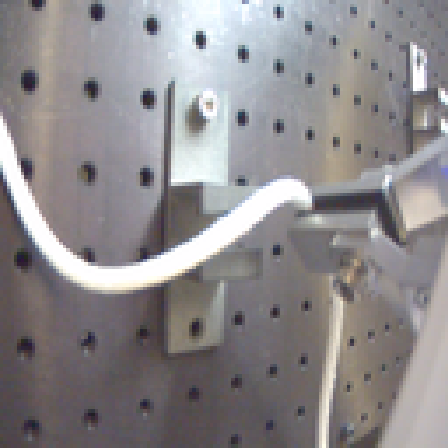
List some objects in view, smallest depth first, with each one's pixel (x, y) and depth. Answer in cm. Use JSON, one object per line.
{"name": "white cable", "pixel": [148, 274], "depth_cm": 11.0}
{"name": "metal mounting bracket", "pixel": [197, 190], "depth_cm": 13.1}
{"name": "silver screw", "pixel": [208, 103], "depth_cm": 15.4}
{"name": "metal pegboard", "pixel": [316, 89], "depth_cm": 20.4}
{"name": "metal mounting bracket", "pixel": [428, 117], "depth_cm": 29.9}

